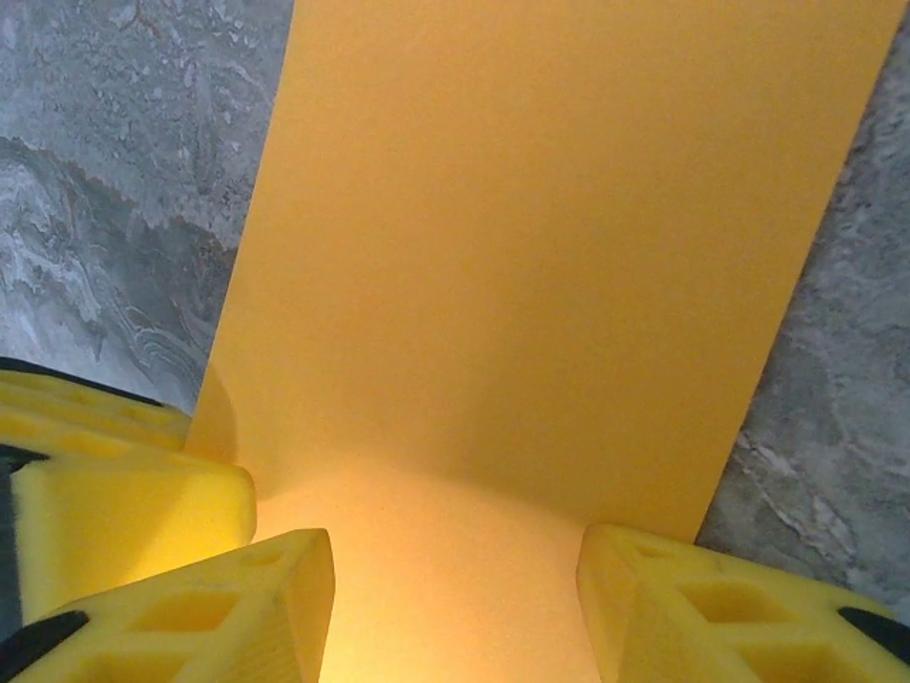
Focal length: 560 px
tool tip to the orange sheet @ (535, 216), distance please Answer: 0.056 metres
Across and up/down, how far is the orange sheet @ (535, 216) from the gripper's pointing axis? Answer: 0.011 metres right / 0.052 metres up
